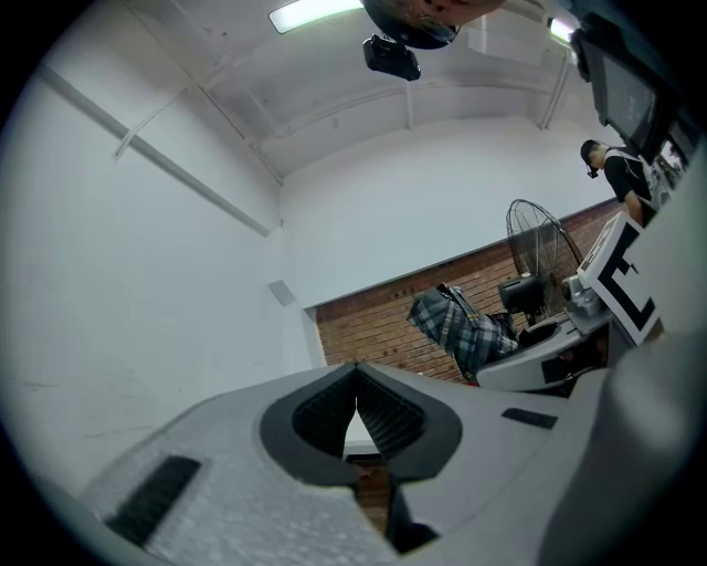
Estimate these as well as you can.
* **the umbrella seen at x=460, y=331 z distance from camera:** 140 mm.
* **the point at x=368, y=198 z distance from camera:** 1424 mm.
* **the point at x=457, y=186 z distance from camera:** 1228 mm.
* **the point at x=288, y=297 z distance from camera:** 1295 mm.
